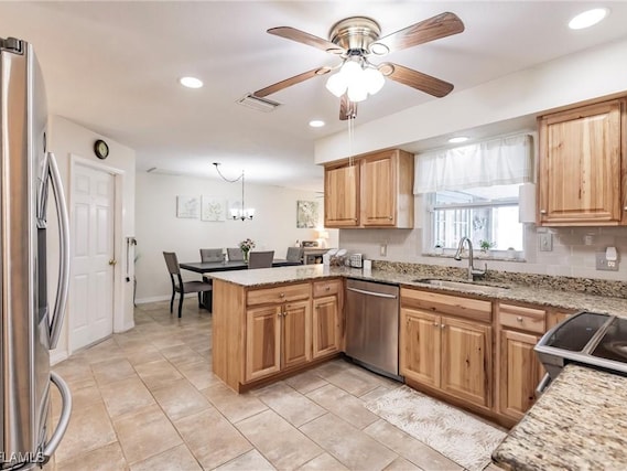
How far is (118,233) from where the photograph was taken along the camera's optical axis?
423 centimetres

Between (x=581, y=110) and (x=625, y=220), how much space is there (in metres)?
0.76

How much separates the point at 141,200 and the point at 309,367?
4.67 m

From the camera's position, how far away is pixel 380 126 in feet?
10.7

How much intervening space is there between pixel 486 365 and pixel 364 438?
3.19 feet

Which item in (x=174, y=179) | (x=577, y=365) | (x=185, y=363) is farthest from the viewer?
(x=174, y=179)

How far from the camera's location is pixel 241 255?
22.1 ft

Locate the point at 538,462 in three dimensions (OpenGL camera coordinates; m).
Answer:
(0.41, -0.41, -0.58)

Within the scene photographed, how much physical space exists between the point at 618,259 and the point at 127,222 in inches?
202

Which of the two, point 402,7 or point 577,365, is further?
point 402,7

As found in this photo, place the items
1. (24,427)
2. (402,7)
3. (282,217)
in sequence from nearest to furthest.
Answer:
1. (24,427)
2. (402,7)
3. (282,217)

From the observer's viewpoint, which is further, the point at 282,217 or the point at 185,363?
the point at 282,217

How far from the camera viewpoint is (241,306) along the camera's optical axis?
259cm

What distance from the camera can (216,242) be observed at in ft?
22.8

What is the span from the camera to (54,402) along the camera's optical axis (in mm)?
2516

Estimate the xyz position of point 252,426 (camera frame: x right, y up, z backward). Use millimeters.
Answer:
(-406, -1286, -2197)

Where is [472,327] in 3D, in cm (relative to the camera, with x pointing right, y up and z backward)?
(113, -65, -228)

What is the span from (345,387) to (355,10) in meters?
2.67

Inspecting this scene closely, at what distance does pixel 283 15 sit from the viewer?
1758 millimetres

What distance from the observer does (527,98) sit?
2.27m

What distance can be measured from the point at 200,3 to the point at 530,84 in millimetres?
2196

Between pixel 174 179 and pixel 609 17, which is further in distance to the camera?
pixel 174 179

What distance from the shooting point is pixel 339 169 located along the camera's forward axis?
3.82 m
